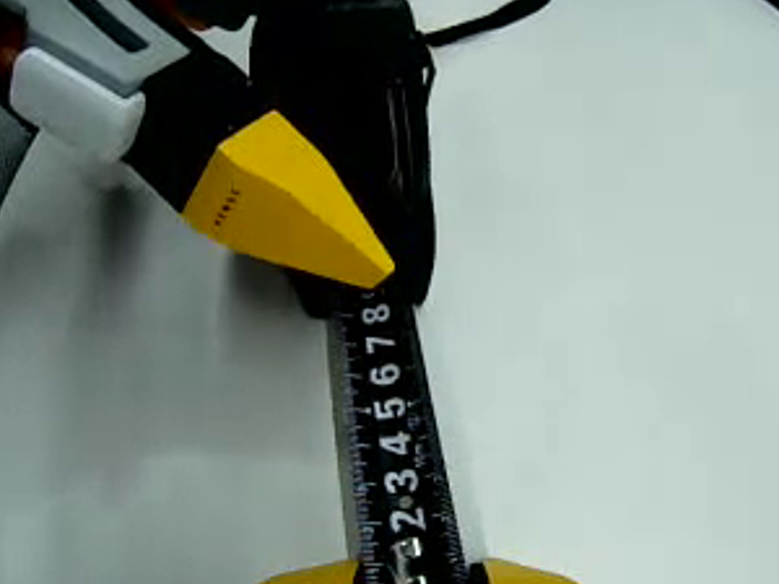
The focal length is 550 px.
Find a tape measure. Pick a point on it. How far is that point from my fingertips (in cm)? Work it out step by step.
Where the fingertips would meet: at (436, 541), depth ≈ 12.5 cm
Tape measure: at (411, 559), depth ≈ 10.6 cm
Ahead = object depth - fingertip depth = 10.6 - 12.5 = -1.9 cm
Right of the fingertips ≈ -0.6 cm
Down from the fingertips ≈ -0.5 cm
Distance = √(ahead² + right² + down²) = √((-1.9)² + (-0.6)² + (-0.5)²) = 2.1 cm
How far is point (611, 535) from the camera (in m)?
0.127
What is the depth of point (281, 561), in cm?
12.7
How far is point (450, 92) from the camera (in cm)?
23.0
